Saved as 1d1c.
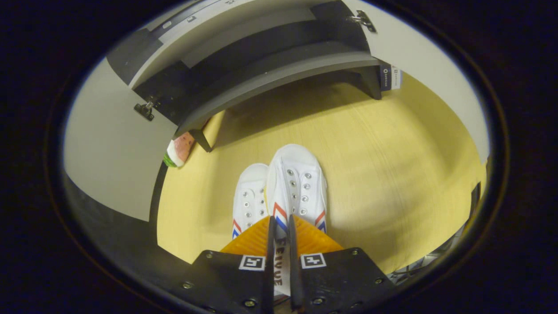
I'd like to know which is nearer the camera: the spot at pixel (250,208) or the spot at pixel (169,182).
The spot at pixel (250,208).
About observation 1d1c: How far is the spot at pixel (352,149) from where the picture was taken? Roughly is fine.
0.22 metres.
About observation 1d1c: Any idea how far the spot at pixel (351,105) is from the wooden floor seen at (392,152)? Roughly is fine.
0.15 metres.
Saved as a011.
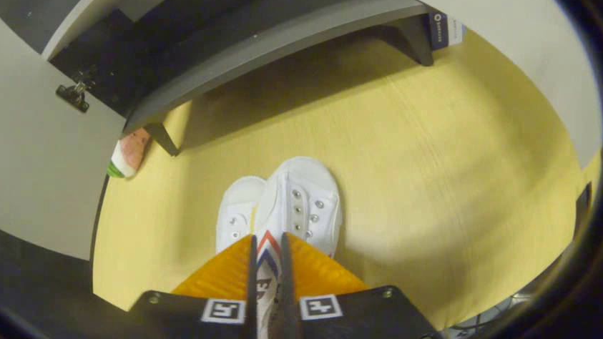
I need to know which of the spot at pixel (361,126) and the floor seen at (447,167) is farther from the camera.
The spot at pixel (361,126).
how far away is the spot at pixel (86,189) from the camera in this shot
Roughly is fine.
0.18 metres.
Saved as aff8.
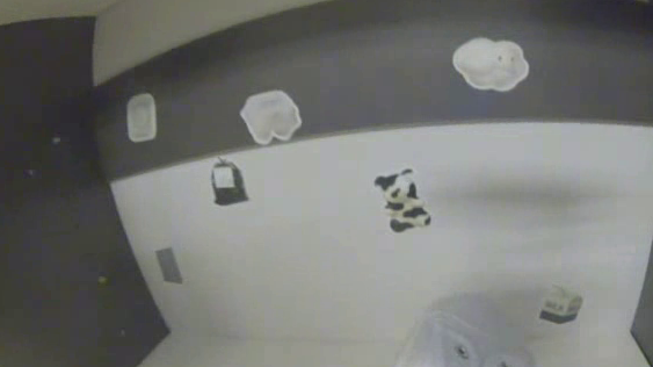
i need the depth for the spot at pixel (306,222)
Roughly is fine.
0.31 metres.
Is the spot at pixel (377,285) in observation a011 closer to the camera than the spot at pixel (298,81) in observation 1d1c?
Yes.
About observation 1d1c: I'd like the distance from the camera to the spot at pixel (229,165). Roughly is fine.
0.31 metres.
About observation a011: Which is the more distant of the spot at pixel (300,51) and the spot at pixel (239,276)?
The spot at pixel (300,51).
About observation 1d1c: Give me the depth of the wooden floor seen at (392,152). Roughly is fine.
0.19 metres.
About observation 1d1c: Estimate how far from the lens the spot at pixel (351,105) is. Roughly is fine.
0.27 metres.
